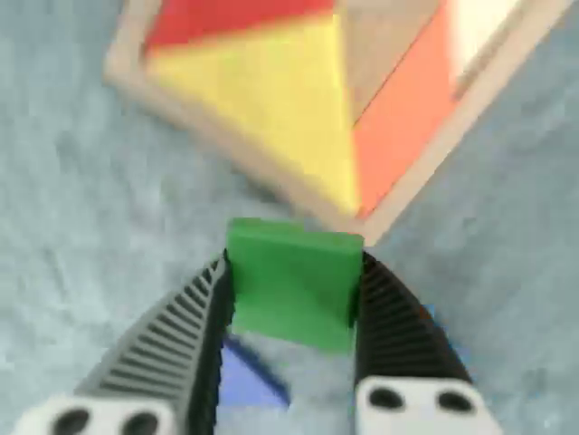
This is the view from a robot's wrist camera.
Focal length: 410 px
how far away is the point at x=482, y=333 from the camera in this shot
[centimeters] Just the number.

19.4

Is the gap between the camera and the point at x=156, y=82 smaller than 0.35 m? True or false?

True.

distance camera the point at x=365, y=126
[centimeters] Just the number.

15.2

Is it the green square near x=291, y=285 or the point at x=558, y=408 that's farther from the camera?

point at x=558, y=408

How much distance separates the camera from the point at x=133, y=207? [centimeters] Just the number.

17.4

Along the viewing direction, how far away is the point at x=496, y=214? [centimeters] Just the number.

16.9

